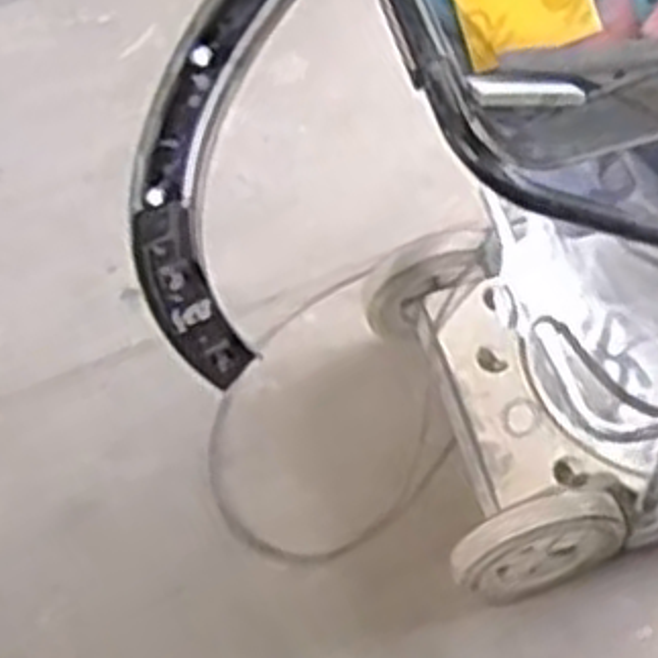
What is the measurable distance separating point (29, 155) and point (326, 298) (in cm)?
45.9

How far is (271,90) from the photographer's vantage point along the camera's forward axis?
6.182 ft

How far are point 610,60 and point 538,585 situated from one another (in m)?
0.75

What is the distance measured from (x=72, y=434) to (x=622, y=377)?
0.68 m

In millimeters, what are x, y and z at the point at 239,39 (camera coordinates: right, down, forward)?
(-71, -229, 1050)

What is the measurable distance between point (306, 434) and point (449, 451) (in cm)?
17.3

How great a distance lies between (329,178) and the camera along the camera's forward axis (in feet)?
5.91

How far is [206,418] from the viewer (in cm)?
163.0

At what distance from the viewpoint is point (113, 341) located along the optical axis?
1.69m

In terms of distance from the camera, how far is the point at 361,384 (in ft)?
5.28

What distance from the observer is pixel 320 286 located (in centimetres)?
170.1

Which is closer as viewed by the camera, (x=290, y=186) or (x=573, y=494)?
(x=573, y=494)

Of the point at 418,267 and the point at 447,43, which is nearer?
the point at 447,43

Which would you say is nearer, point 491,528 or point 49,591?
point 491,528

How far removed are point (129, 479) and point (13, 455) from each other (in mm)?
140

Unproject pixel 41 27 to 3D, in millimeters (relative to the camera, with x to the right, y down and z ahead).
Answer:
(-405, -429, 1909)

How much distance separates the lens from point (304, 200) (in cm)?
179.9

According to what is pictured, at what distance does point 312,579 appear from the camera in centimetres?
153.3

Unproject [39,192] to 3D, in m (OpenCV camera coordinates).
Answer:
(-0.378, -0.182, 1.792)

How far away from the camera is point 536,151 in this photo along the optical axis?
3.104ft

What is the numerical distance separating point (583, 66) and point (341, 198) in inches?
35.74

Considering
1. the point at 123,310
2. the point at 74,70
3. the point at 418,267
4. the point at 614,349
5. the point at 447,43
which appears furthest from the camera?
the point at 74,70

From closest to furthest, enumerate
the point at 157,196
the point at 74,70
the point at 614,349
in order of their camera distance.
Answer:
the point at 157,196
the point at 614,349
the point at 74,70
